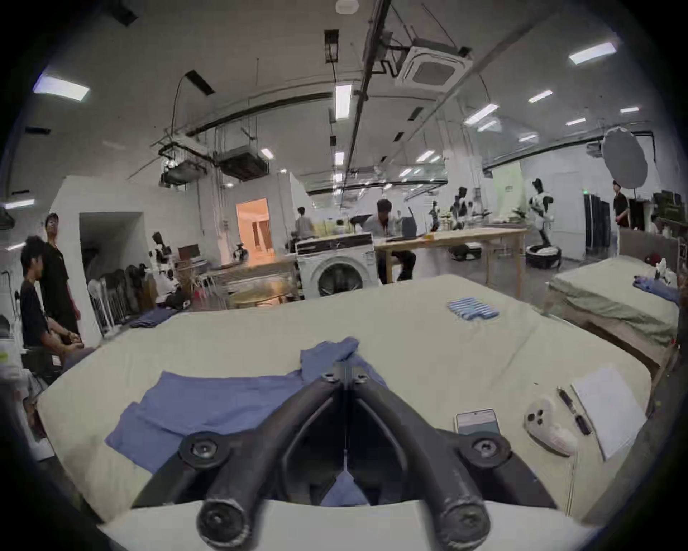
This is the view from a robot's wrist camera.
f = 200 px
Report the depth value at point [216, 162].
424.0 centimeters
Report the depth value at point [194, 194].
500.3 centimeters
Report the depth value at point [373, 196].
809.2 centimeters
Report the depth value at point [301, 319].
81.3 centimeters
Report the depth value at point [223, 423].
29.6 centimeters
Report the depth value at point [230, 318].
91.7 centimeters
